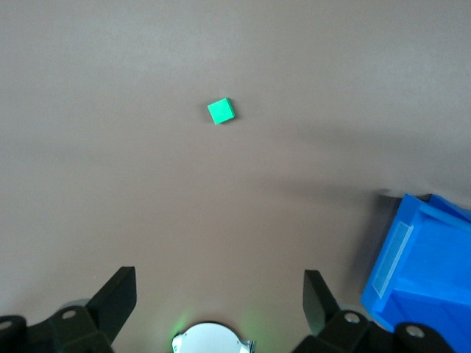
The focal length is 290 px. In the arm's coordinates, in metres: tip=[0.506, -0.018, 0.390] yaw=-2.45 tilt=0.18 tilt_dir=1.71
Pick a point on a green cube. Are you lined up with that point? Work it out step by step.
Green cube: at (221, 110)
Spot straight below the gripper: (251, 163)
Offset right in the picture ~ -0.049 m
Offset up in the picture ~ 0.098 m
Picture right, in the arm's axes = (cos(yaw), sin(yaw)) = (cos(-2.45), sin(-2.45)) = (-0.770, -0.638)
Picture up, in the arm's axes = (-sin(yaw), cos(yaw)) = (0.638, -0.770)
Move = offset right * picture right + offset up * picture up = -0.049 * (-0.770, -0.638) + 0.098 * (0.638, -0.770) = (0.100, -0.044) m
Target = tip + move = (0.506, -0.018) + (0.100, -0.044) = (0.606, -0.062) m
Distance to move = sqrt(0.100**2 + (-0.044)**2) = 0.109 m
Lined up (within 0.02 m)? 0.109 >= 0.02, so no
